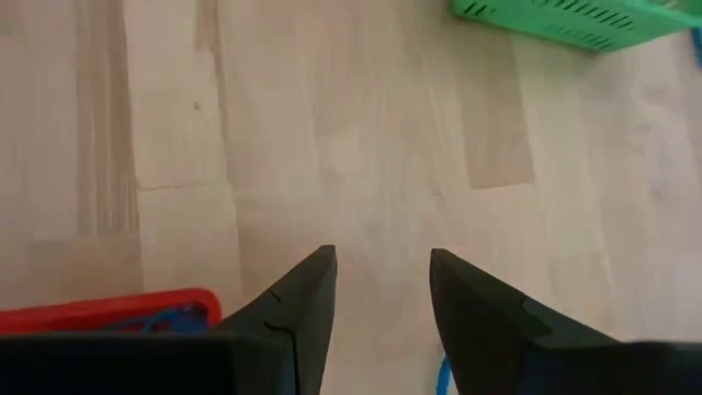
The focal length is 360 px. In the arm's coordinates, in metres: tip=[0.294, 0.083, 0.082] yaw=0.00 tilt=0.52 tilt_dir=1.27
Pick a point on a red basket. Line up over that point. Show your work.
Red basket: at (89, 314)
Where the gripper would land: (344, 254)
Error right in the picture ≈ -0.096 m
Error up in the picture ≈ -0.019 m
Picture right, in the arm's axes = (cos(yaw), sin(yaw)) = (cos(0.00), sin(0.00)) = (1.000, 0.000)
Picture up, in the arm's axes = (-sin(yaw), cos(yaw)) = (0.000, 1.000)
Move = error right × picture right + error up × picture up = -0.096 × (1.000, 0.000) + (-0.019) × (0.000, 1.000) = (-0.096, -0.019) m
New position = tip + move = (0.294, 0.083) + (-0.096, -0.019) = (0.198, 0.064) m
Distance to move = √((-0.096)² + (-0.019)²) = 0.098 m
Lined up already (within 0.02 m)? 0.098 ≥ 0.02, so no
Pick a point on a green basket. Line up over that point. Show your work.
Green basket: at (600, 25)
Where the gripper would land: (344, 254)
Error right in the picture ≈ 0.153 m
Error up in the picture ≈ 0.139 m
Picture right, in the arm's axes = (cos(yaw), sin(yaw)) = (cos(0.00), sin(0.00)) = (1.000, 0.000)
Picture up, in the arm's axes = (-sin(yaw), cos(yaw)) = (0.000, 1.000)
Move = error right × picture right + error up × picture up = 0.153 × (1.000, 0.000) + 0.139 × (0.000, 1.000) = (0.153, 0.139) m
New position = tip + move = (0.294, 0.083) + (0.153, 0.139) = (0.447, 0.222) m
Distance to move = √(0.153² + 0.139²) = 0.207 m
Lined up already (within 0.02 m)? 0.207 ≥ 0.02, so no
